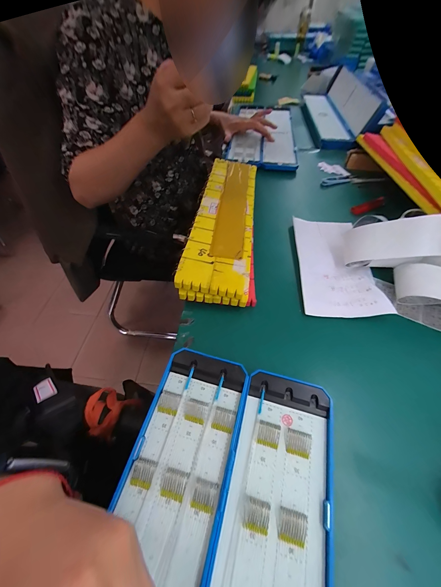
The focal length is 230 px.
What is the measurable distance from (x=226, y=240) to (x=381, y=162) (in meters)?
0.377

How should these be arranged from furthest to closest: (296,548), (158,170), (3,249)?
1. (3,249)
2. (158,170)
3. (296,548)

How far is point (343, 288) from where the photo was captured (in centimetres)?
34.1

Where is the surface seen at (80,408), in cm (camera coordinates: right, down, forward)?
(-12.8, 10.5, 21.0)

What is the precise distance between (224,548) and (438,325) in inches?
13.83

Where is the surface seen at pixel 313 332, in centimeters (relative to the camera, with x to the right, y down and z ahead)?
(12.2, 5.2, 30.3)

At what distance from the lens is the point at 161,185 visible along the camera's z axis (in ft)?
2.015

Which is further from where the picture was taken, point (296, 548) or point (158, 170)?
point (158, 170)

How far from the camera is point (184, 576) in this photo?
172 millimetres

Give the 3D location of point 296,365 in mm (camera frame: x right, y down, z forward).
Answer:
(97, 91, 292)

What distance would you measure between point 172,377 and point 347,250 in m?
0.319

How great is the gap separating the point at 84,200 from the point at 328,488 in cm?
61.7

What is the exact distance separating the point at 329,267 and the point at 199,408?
28.4 centimetres

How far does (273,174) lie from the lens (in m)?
0.548

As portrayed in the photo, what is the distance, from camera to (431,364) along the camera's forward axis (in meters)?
0.274

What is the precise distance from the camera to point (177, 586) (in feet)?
0.554

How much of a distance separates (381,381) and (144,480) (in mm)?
277

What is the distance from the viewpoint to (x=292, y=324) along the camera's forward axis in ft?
1.016

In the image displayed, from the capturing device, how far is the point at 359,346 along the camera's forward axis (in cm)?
29.1

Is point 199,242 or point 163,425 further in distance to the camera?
point 199,242

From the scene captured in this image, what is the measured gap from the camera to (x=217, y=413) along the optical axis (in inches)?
9.06

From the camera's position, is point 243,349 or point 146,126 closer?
point 243,349

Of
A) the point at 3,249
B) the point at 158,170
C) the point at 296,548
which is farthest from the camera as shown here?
the point at 3,249
